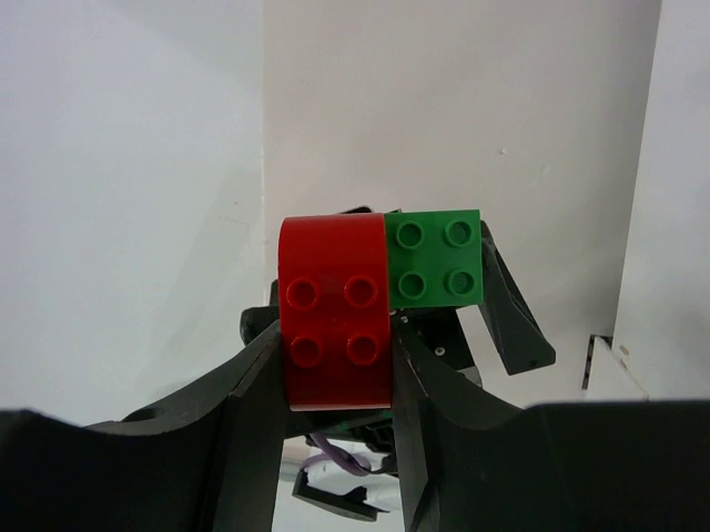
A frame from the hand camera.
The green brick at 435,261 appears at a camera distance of 13.9 centimeters.
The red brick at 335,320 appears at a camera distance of 12.4 centimeters.
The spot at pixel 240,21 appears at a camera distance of 71.5 centimeters.
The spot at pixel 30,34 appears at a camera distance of 80.5 centimeters.
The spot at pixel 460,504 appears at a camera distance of 5.8 centimeters.
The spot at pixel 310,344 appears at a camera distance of 12.5 centimeters.
